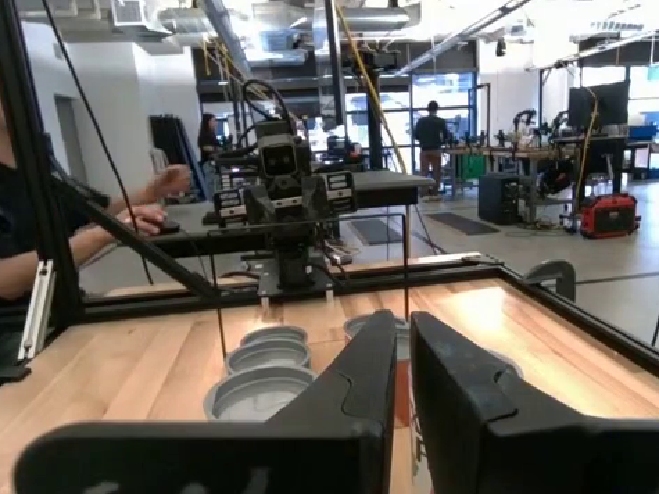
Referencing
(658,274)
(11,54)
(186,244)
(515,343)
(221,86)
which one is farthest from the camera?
(221,86)

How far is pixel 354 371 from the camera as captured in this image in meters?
0.073

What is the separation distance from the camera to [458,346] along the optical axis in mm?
82

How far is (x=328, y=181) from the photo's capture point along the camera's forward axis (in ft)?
1.993

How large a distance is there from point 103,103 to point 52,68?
556mm

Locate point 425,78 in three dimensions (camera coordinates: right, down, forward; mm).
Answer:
(1105, -1935, 5092)

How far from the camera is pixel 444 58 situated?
5.050 meters

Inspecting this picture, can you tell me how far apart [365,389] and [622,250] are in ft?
14.733

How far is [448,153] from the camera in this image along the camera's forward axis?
510.7 centimetres

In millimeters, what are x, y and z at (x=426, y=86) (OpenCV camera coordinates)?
(1125, -1846, 5110)

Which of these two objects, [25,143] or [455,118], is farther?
[455,118]

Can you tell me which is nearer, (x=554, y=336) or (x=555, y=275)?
(x=554, y=336)

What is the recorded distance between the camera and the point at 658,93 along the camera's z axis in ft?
16.394

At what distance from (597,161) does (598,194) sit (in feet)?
1.203

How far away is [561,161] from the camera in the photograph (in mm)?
4500

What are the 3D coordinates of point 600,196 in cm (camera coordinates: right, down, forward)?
(270.5, -50.7, 427.1)

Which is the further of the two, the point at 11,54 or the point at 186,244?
the point at 186,244

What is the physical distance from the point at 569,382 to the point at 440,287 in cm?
33.0

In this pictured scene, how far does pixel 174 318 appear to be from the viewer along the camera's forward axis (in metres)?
0.737

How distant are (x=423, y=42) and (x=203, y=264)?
15.623ft

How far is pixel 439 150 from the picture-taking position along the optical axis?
16.513 feet

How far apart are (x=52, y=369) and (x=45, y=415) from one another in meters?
0.118

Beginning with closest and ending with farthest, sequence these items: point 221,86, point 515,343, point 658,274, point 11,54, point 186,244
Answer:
point 515,343
point 11,54
point 186,244
point 658,274
point 221,86
